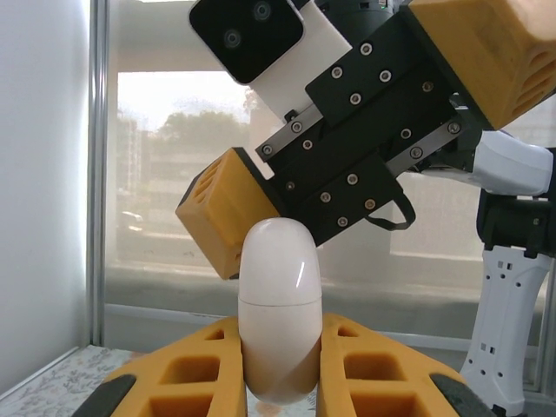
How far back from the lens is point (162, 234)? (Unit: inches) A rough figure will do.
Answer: around 34 in
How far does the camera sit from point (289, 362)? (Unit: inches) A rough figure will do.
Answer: around 3 in
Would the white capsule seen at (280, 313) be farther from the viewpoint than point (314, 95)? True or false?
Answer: false
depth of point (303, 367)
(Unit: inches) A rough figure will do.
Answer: around 3 in
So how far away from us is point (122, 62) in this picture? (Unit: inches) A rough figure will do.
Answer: around 33 in
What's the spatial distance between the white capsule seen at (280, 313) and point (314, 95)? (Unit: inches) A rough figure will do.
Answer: around 5 in
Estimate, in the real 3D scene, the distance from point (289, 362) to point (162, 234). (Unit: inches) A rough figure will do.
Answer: around 33 in
